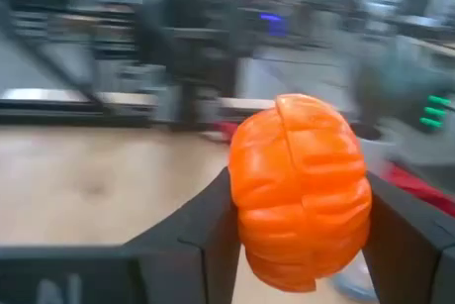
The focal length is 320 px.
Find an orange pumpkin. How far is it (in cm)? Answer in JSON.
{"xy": [301, 187], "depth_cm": 7.8}
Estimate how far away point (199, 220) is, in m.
0.068
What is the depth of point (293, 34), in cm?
425.3
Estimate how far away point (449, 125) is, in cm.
326.2
